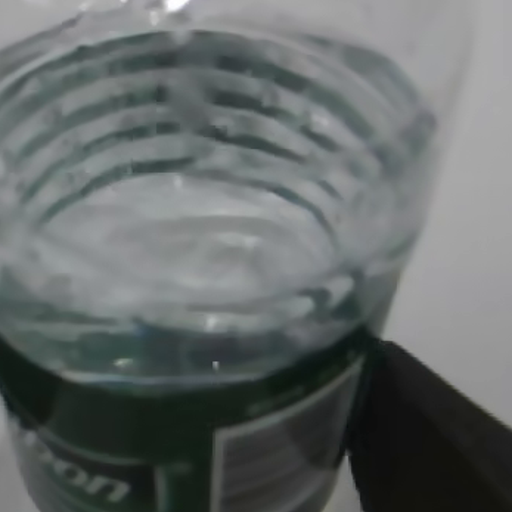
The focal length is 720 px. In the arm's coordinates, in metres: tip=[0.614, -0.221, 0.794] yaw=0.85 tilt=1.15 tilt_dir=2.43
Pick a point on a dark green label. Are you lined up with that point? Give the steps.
Dark green label: pixel (183, 483)
Going straight down, the gripper lands at: (155, 465)
Offset right in the picture ≈ 0.003 m
Offset up in the picture ≈ -0.028 m
Picture right, in the arm's axes = (cos(yaw), sin(yaw)) = (cos(0.85), sin(0.85)) = (0.660, 0.751)
Picture up, in the arm's axes = (-sin(yaw), cos(yaw)) = (-0.751, 0.660)
Move = offset right * picture right + offset up * picture up = 0.003 * (0.660, 0.751) + (-0.028) * (-0.751, 0.660) = (0.023, -0.016) m
Target = tip + move = (0.614, -0.221) + (0.023, -0.016) = (0.637, -0.237) m
Distance to move = sqrt(0.023^2 + (-0.016)^2) = 0.028 m
Lined up (within 0.02 m)? 0.028 >= 0.02, so no
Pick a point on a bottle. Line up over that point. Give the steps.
Bottle: pixel (180, 95)
Going straight down, the gripper lands at: (155, 465)
Offset right in the picture ≈ 0.011 m
Offset up in the picture ≈ 0.133 m
Picture right, in the arm's axes = (cos(yaw), sin(yaw)) = (cos(0.85), sin(0.85)) = (0.660, 0.751)
Picture up, in the arm's axes = (-sin(yaw), cos(yaw)) = (-0.751, 0.660)
Move = offset right * picture right + offset up * picture up = 0.011 * (0.660, 0.751) + 0.133 * (-0.751, 0.660) = (-0.093, 0.096) m
Target = tip + move = (0.614, -0.221) + (-0.093, 0.096) = (0.521, -0.125) m
Distance to move = sqrt((-0.093)^2 + 0.096^2) = 0.134 m
Lined up to begin with (within 0.02 m)? 0.134 >= 0.02, so no
